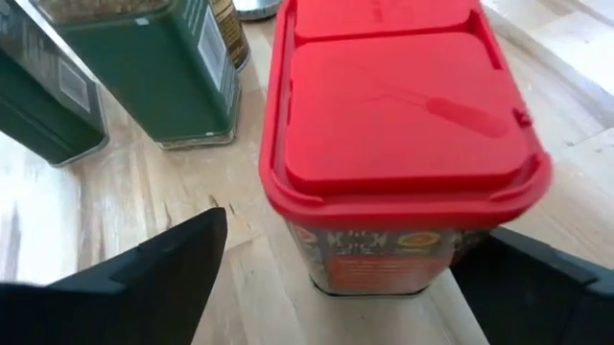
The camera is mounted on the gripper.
[request] How far sideways, vertically and forward or back is the red tin near (398,144) from the tool tip? Reply in plain English.
[reply] Measured from the fingertips in the gripper frame, the red tin near (398,144) lies 0.5 centimeters to the right, 4.2 centimeters up and 4.5 centimeters back.
